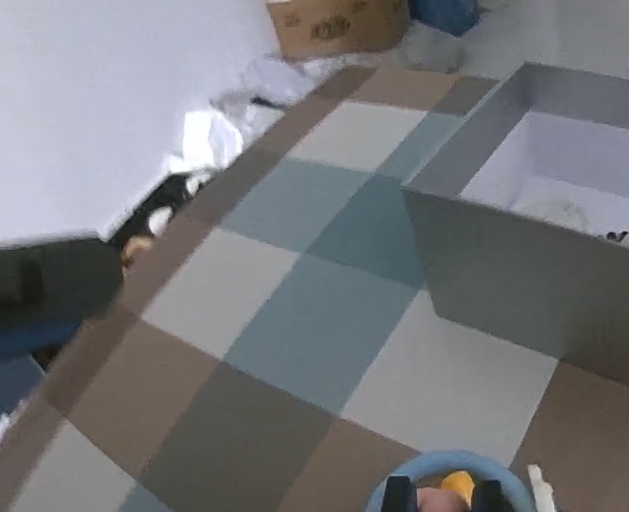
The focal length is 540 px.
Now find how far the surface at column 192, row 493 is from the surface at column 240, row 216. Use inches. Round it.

6 inches

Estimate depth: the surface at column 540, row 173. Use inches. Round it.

9 inches

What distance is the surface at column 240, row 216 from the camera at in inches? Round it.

11 inches

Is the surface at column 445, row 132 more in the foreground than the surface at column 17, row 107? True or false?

true

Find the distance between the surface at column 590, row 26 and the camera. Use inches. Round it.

48 inches

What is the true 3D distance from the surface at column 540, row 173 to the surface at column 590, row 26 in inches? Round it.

51 inches

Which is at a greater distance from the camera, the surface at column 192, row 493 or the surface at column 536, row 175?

the surface at column 536, row 175

